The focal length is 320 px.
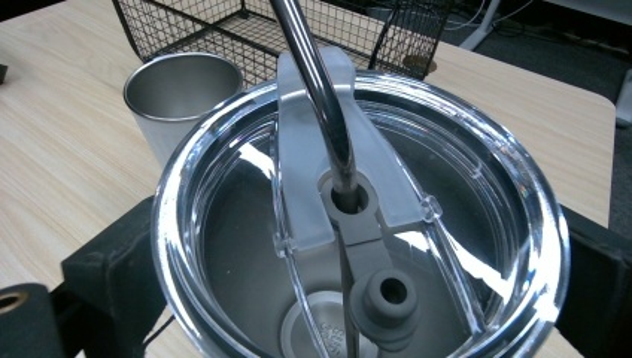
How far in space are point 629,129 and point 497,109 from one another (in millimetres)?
1478

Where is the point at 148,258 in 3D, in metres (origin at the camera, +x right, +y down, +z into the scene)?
(-0.035, 0.017, 0.068)

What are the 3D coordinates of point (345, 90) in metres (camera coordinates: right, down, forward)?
(0.008, -0.022, 0.080)

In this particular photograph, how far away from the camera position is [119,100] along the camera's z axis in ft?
1.245

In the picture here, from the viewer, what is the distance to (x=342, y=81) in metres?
0.080

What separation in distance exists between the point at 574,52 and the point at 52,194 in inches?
88.58

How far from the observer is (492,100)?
415mm

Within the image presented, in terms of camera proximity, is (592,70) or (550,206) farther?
(592,70)

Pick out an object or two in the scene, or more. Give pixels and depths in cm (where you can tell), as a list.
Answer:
- clear lid (464, 246)
- bent metal straw (313, 97)
- mug (179, 93): 27.4 cm

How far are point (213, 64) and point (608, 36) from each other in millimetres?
2345

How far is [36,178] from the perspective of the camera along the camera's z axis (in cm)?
30.4

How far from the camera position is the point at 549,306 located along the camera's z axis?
60 mm

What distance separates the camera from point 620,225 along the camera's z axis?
1.095 meters

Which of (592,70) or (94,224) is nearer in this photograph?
(94,224)

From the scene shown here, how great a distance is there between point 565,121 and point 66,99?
23.68 inches

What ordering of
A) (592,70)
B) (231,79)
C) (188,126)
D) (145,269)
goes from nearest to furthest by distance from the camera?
(145,269) < (188,126) < (231,79) < (592,70)

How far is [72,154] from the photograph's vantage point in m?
0.324

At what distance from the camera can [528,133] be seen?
0.378m
